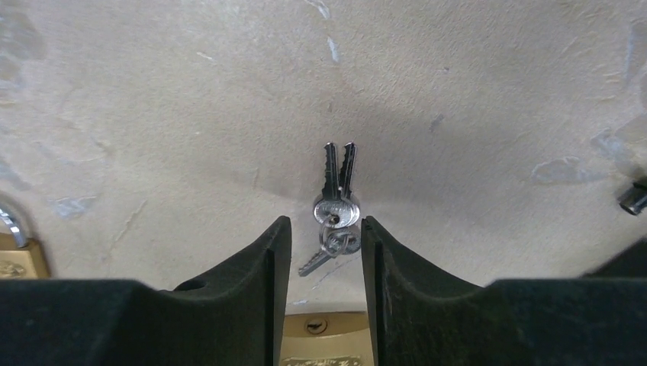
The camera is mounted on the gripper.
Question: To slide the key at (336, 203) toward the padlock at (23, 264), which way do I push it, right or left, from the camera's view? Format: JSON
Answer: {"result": "left"}

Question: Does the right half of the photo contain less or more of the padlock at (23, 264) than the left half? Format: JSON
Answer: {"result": "less"}

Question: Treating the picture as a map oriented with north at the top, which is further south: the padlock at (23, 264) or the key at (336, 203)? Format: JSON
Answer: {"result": "the padlock"}

